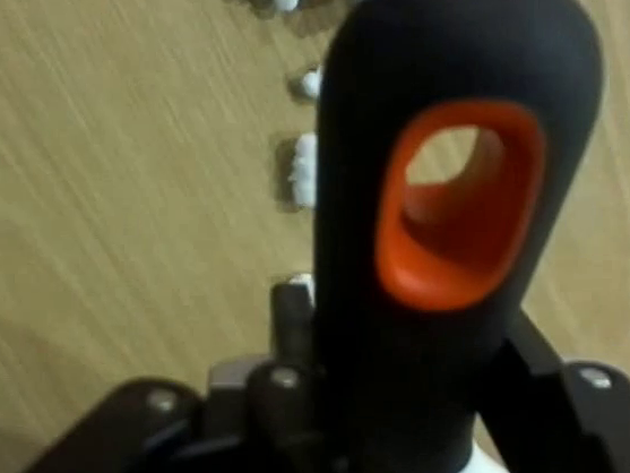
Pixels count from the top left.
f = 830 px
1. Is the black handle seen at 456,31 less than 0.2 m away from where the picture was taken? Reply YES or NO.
YES
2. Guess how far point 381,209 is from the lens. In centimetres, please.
approx. 11.8 cm
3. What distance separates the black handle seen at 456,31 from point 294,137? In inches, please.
approx. 9.2 in
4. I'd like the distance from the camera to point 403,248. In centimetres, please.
approx. 12.6 cm
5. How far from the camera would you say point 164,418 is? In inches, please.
approx. 4.4 in
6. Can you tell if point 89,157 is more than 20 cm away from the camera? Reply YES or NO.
YES
